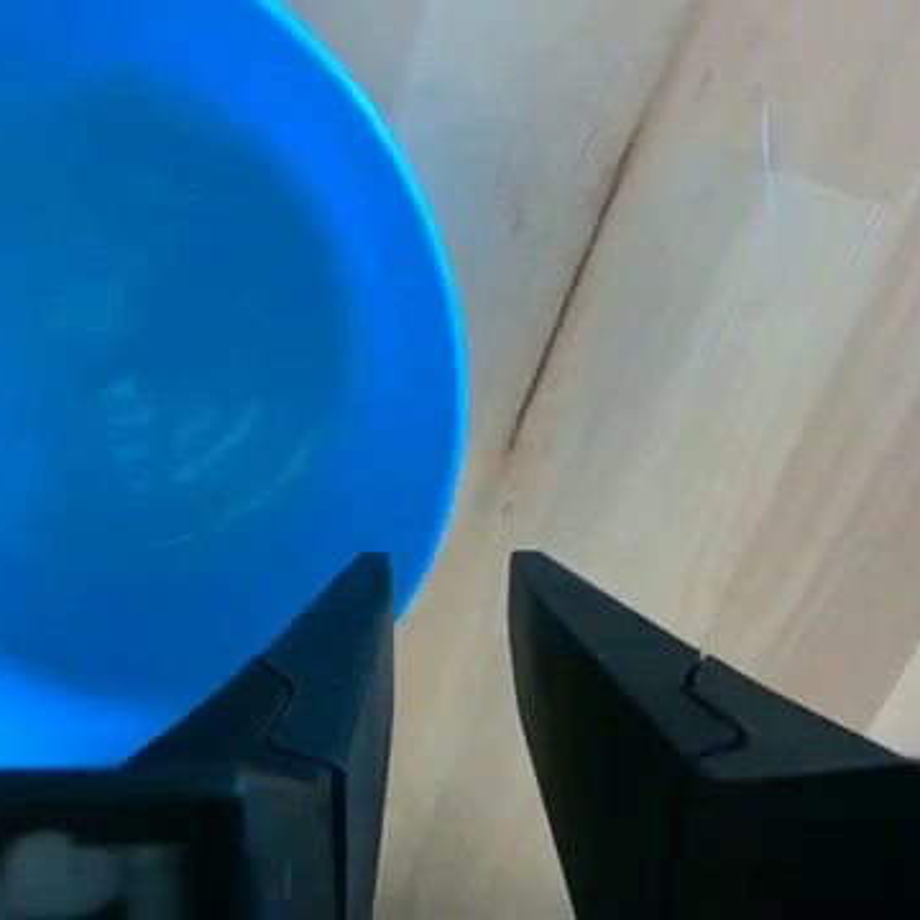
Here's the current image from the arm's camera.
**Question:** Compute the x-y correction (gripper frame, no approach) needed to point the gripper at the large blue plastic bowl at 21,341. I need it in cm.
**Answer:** left by 7.7 centimeters, then up by 2.3 centimeters

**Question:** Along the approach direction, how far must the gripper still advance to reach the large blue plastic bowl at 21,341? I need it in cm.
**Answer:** approx. 5.1 centimeters

